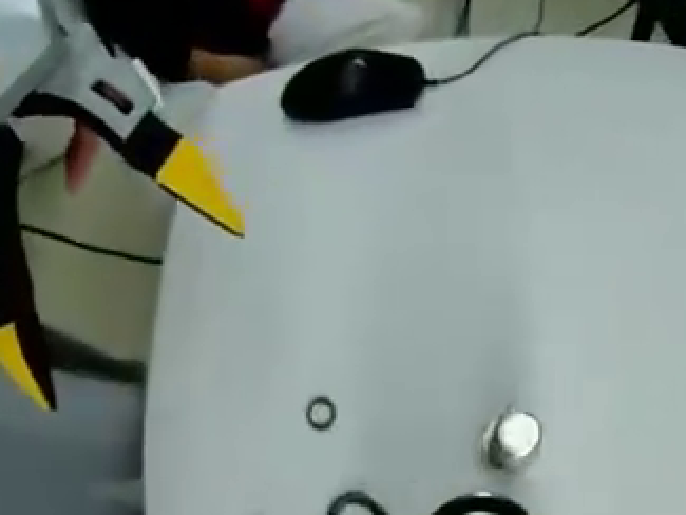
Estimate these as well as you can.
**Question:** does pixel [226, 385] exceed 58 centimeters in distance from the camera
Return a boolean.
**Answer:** False

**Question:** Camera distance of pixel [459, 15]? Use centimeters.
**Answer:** 142.0 centimeters

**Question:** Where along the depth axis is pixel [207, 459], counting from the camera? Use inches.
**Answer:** 9.8 inches

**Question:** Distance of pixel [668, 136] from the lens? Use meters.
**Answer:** 0.253 meters

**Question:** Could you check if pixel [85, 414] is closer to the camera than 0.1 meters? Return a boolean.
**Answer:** False

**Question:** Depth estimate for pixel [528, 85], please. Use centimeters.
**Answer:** 30.4 centimeters

